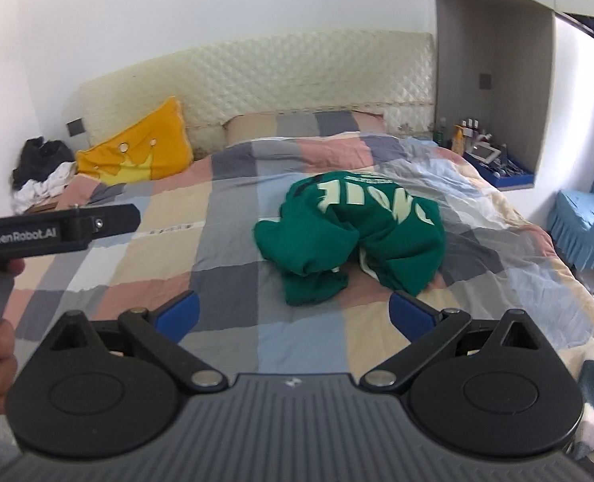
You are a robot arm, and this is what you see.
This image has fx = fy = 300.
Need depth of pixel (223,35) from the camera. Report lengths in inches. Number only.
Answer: 42.1
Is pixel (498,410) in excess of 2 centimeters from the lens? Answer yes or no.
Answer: yes
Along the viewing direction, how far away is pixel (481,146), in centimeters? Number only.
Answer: 124.2
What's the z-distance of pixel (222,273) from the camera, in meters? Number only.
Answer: 0.660
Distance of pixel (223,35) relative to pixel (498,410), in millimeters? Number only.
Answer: 1453
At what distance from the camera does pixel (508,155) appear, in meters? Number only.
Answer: 1.223
